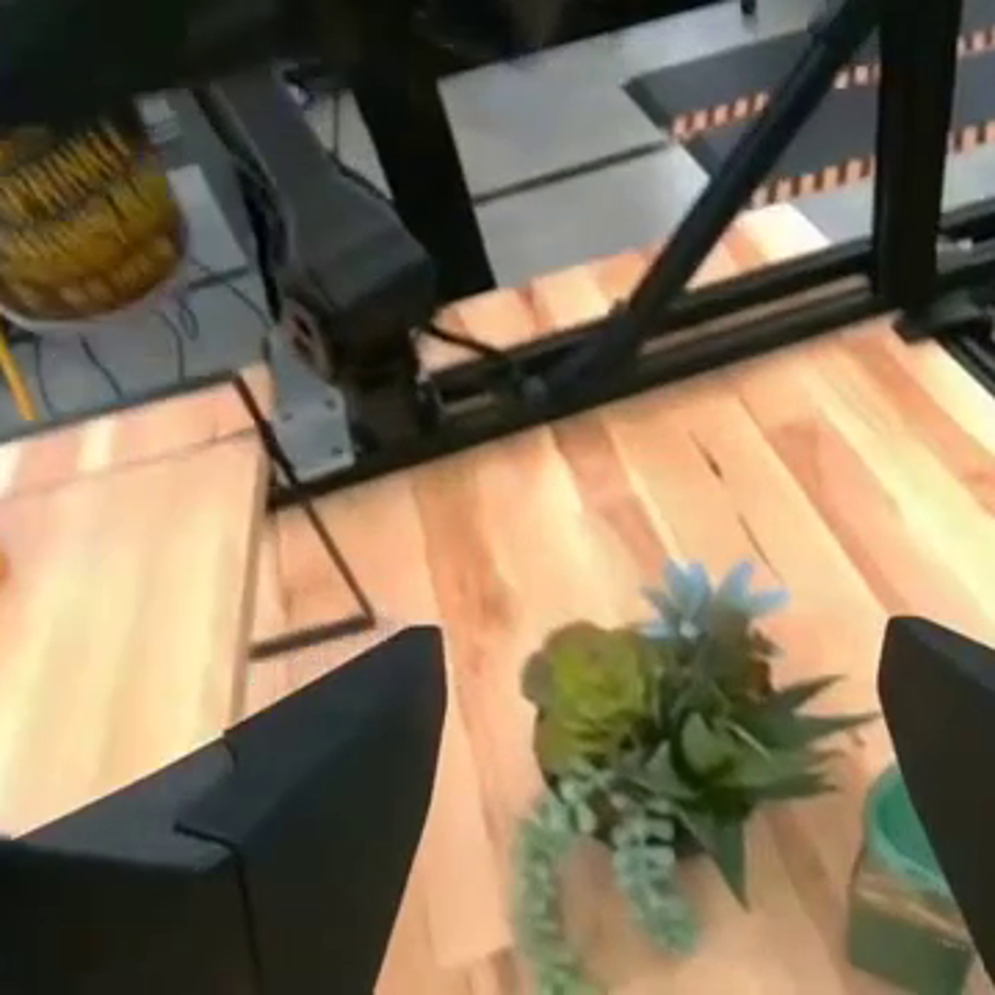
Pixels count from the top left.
Camera frame vertical offset sign from the gripper axis for the potted plant at (667, 722): Down.
sideways move to the tin at (51, 181): 126 millimetres to the left.
Cam-frame fingertip up/down to face the tin at (51, 181): Up.
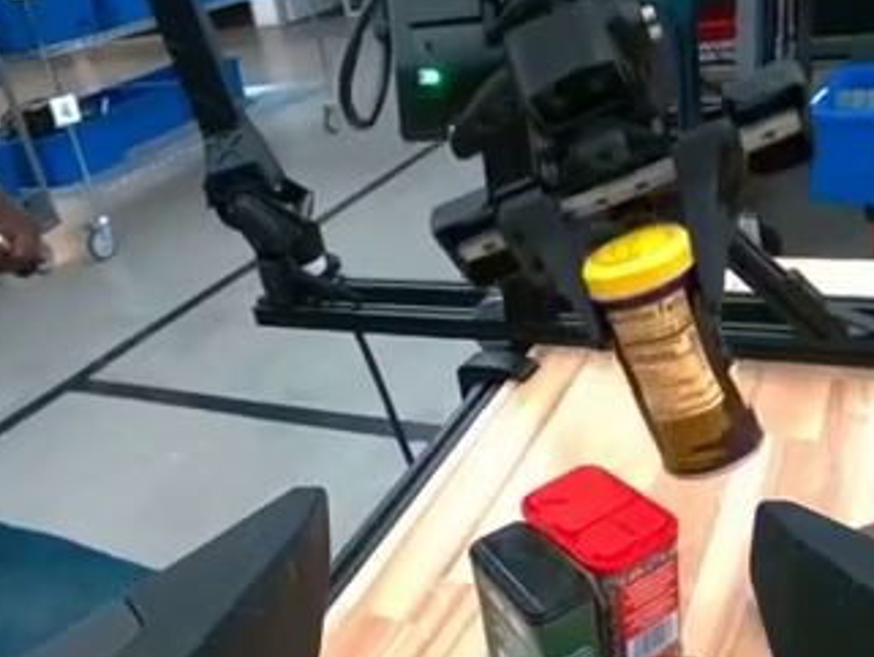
sideways move to the yellow lid at (638, 260): 62 millimetres to the right.
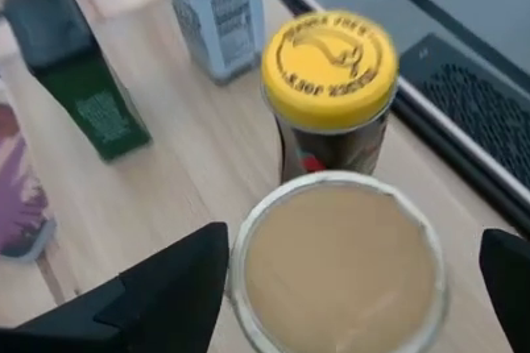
sideways move to the yellow-lidded jar at (328, 69): 7 millimetres to the left.
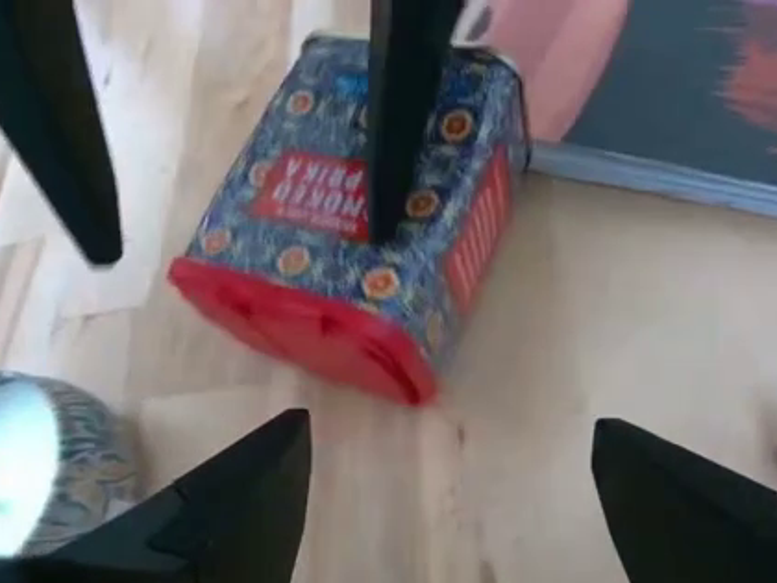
sideways move to the tin at (352, 211): 22 millimetres to the left.
